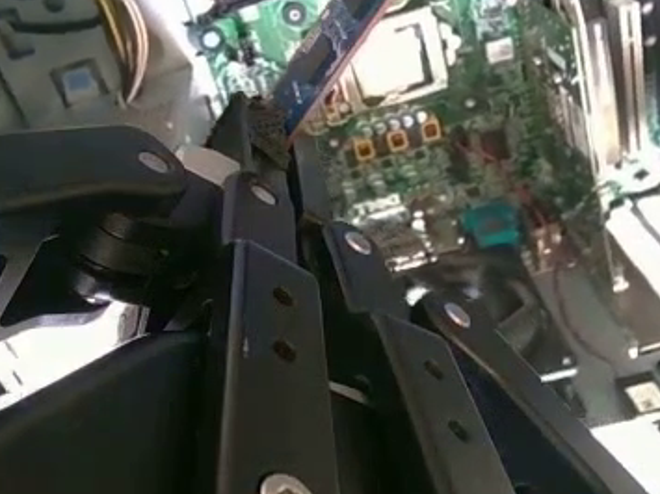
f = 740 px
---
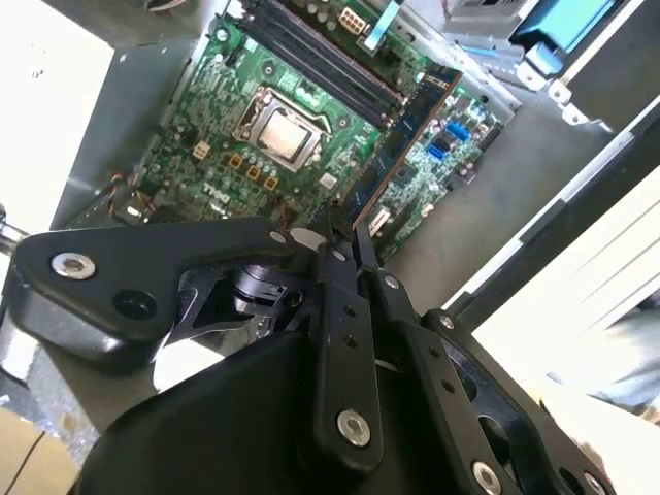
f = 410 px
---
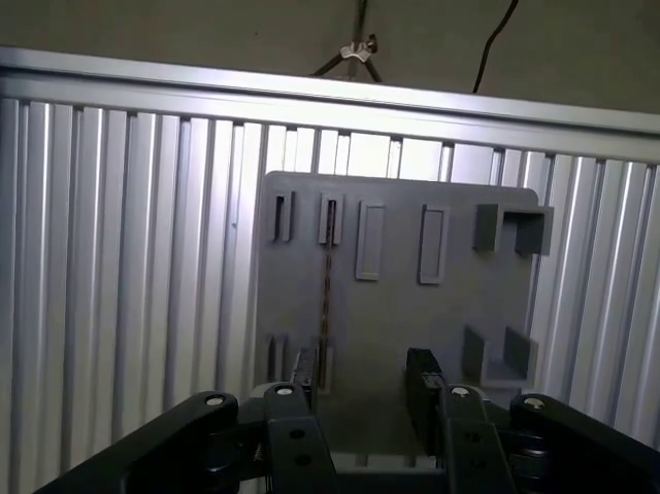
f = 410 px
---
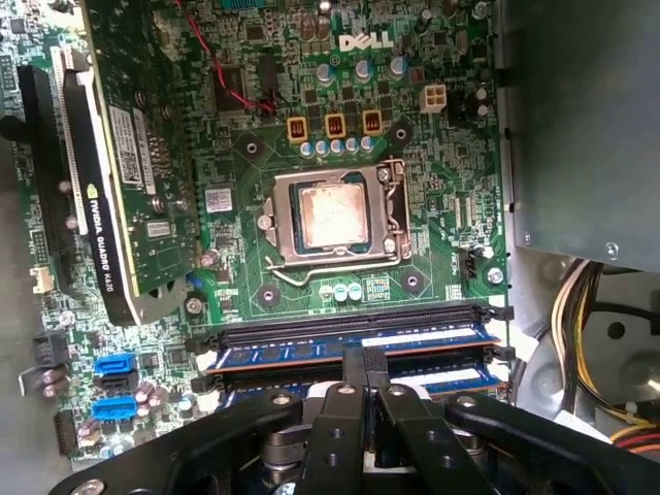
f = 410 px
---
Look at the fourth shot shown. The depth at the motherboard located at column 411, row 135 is 0.204m.
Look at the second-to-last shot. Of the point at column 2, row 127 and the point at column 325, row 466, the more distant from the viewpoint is the point at column 2, row 127.
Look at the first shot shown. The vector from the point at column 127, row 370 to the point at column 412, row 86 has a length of 0.326m.
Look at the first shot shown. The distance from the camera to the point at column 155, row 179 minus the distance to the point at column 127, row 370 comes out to 0.029m.
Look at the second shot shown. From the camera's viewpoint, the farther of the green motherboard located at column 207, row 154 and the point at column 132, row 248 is the green motherboard located at column 207, row 154.
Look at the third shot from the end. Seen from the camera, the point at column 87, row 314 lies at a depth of 0.062m.
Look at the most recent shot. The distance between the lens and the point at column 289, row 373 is 0.195m.
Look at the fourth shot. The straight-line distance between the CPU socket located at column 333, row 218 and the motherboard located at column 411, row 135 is 0.058m.
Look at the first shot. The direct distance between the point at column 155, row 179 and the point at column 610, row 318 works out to 0.315m.
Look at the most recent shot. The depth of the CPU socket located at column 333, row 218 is 0.204m.
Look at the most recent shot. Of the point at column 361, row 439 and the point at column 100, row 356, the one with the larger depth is the point at column 100, row 356.
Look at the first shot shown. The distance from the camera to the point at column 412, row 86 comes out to 0.382m.
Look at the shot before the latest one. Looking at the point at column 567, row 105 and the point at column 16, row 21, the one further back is the point at column 16, row 21.
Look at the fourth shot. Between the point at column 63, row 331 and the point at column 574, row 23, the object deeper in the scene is the point at column 63, row 331.
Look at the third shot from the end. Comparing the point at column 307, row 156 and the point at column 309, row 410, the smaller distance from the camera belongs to the point at column 309, row 410.
